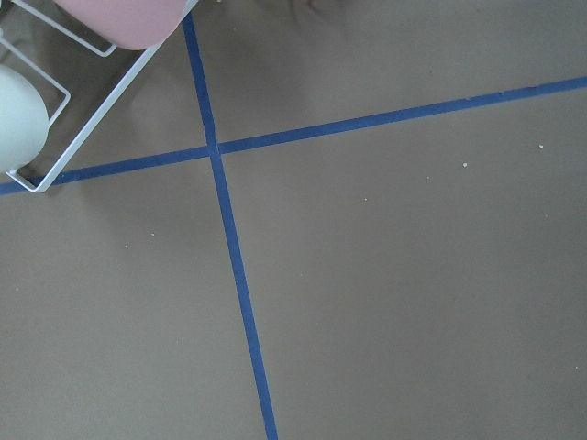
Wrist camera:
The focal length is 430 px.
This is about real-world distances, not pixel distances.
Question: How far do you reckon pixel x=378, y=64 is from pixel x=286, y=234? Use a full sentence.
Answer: A straight line from pixel x=378, y=64 to pixel x=286, y=234 would be 17 cm long.

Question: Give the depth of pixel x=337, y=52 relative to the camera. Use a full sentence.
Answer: From the look of it, pixel x=337, y=52 is 38 cm from the camera.

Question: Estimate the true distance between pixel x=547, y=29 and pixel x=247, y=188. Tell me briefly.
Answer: As the crow flies, pixel x=547, y=29 to pixel x=247, y=188 is 31 cm.

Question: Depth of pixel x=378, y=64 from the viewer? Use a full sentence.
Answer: The estimated depth of pixel x=378, y=64 from the camera is 38 cm.

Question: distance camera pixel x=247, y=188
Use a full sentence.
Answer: From where the picture was taken, pixel x=247, y=188 is about 38 cm away.

